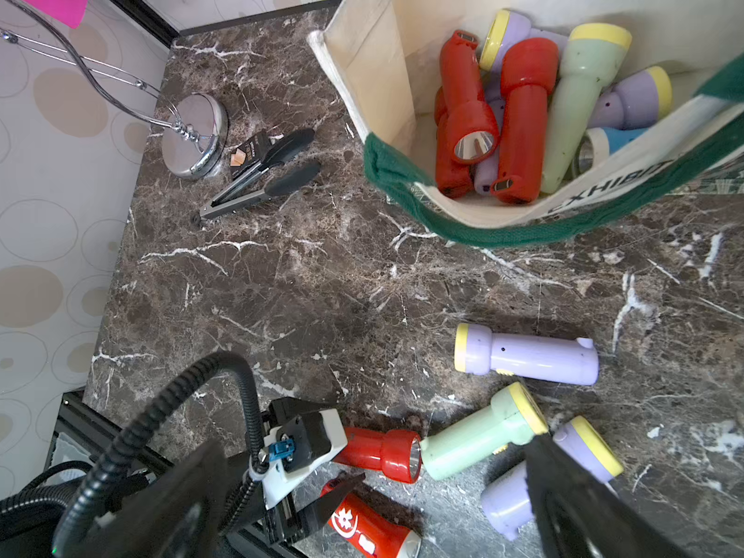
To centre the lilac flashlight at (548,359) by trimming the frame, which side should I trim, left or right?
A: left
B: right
A
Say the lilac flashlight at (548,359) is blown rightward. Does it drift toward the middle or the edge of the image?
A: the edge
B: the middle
A
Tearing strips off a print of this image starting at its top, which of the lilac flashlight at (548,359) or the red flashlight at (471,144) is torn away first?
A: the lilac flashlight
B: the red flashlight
B
